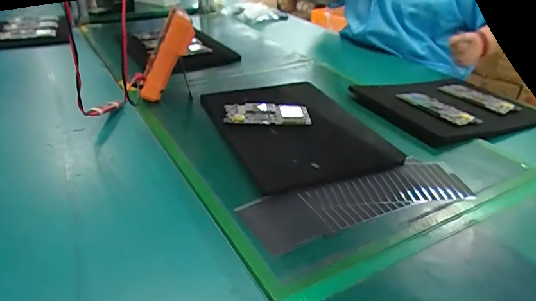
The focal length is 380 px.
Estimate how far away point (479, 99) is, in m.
0.760
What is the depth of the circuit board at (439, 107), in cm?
70.4
